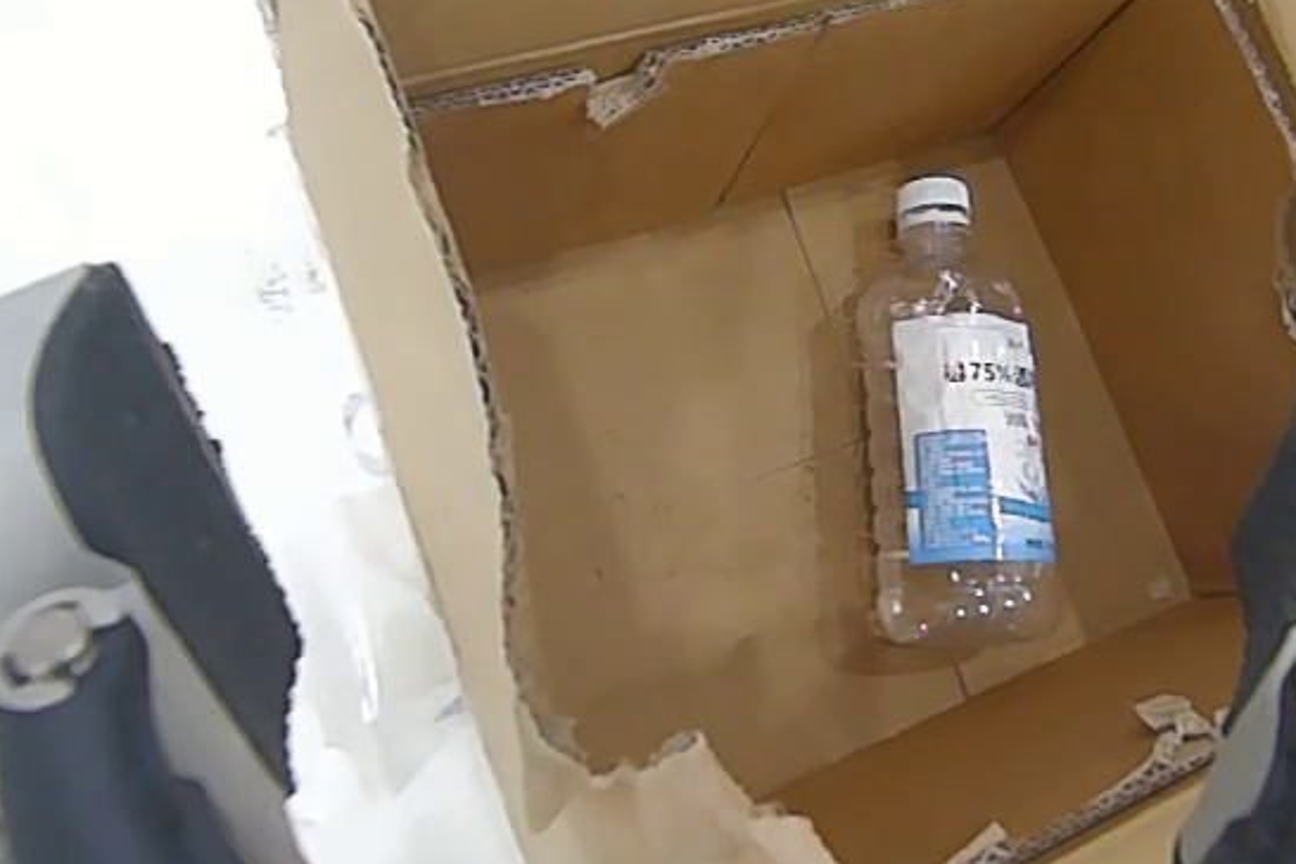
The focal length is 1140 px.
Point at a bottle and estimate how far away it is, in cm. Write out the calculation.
Location: (960, 483)
Edge pixels: (870, 418), (1038, 409)
Size in pixels = √((1038 - 870)² + (418 - 409)²) = 168 px
True size ≈ 6.0 cm
Depth = focal length × true size / size in pixels = 1140 × 6.0 / 168 = 40.7 cm
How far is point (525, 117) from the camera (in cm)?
32.5
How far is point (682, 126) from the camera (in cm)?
37.5
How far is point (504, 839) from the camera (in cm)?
39.6
